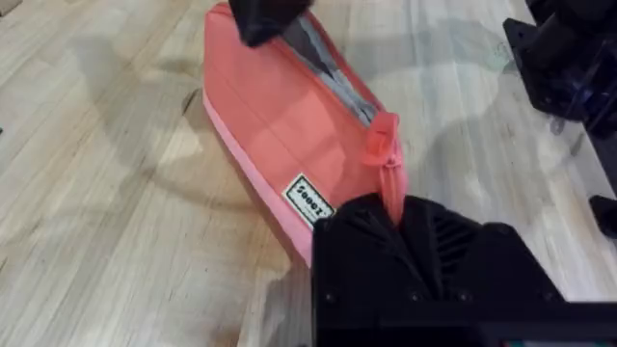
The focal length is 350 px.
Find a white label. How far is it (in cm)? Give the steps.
Pixel: (307, 201)
Endpoints: (297, 211), (318, 192)
Size in pixels = √((318 − 297)² + (211 − 192)²) = 28 px
Real size ≈ 1.7 cm
Depth = focal length × real size ÷ size in pixels = 350 × 1.7 ÷ 28 = 21.2 cm
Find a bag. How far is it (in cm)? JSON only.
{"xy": [305, 126], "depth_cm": 20.1}
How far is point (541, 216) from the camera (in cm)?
33.3
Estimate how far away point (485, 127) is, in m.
0.39
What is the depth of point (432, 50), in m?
0.46
